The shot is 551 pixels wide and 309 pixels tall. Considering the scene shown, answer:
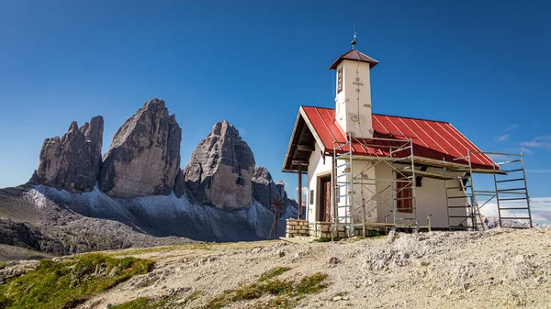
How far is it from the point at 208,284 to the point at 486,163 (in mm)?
16329

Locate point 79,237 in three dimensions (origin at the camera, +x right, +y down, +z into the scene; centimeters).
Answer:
(-4119, 1736, 7856)

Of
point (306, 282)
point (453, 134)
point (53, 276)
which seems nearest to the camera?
point (306, 282)

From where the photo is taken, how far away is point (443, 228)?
61.9 feet

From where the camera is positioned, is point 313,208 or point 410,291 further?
point 313,208

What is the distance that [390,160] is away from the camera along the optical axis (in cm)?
1717

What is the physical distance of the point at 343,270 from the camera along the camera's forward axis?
9055mm

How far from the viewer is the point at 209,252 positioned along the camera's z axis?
16.5 m

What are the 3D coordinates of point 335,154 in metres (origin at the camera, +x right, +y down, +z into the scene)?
(2.79, 0.00, 17.34)

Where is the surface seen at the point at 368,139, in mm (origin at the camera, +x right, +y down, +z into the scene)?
(4697, -740, 18844)

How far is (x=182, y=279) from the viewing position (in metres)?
11.1

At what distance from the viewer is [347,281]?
826cm

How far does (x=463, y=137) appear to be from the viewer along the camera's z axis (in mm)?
22469

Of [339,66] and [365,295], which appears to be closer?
[365,295]

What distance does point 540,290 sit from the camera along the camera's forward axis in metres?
5.97

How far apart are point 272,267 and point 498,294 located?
5.81 m

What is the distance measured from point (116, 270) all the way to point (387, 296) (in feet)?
36.4

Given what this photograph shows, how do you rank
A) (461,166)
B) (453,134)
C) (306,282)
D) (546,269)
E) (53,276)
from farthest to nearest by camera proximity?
1. (453,134)
2. (461,166)
3. (53,276)
4. (306,282)
5. (546,269)

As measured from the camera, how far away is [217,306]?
8234 mm

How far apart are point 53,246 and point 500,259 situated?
7851cm

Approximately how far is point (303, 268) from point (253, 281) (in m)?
1.36

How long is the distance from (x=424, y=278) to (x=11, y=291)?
16964 mm
